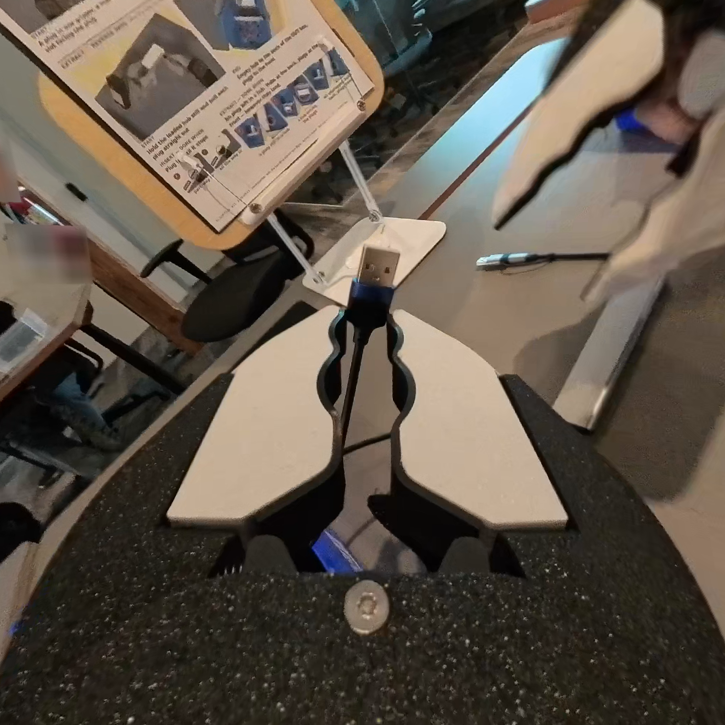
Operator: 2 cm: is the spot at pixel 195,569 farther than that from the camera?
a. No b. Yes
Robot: b.
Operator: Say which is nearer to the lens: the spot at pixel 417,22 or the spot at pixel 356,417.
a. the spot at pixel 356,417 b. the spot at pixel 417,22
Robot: a.
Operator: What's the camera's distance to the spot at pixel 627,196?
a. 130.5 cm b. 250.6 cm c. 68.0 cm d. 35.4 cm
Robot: d.
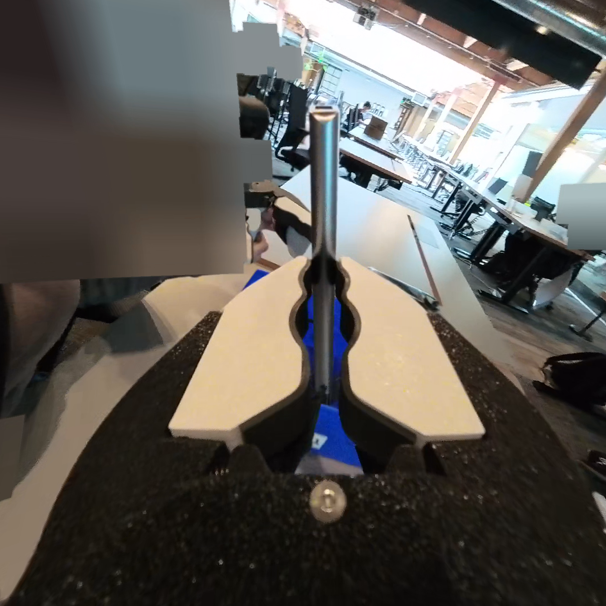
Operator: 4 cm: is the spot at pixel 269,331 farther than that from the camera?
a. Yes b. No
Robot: a.
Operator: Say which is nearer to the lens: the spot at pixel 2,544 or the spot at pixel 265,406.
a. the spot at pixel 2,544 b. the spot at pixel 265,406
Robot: b.
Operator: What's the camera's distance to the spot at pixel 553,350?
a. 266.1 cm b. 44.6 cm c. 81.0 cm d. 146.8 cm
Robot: a.
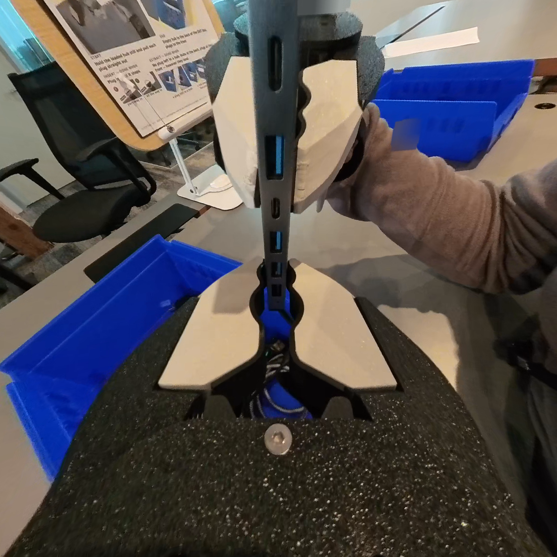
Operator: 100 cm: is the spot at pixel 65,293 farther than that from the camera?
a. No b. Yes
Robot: a.
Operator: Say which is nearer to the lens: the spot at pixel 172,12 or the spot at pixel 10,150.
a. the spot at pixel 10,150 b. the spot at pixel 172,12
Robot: b.
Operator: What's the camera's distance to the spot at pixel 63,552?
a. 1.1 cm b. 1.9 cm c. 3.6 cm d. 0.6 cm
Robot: c.
